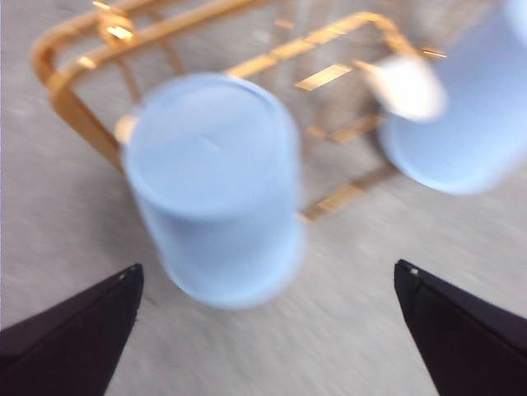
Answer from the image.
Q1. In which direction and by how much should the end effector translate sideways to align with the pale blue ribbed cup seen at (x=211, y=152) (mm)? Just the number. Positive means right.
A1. -20

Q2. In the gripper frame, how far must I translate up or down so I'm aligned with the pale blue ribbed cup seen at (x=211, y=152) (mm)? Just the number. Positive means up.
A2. 41

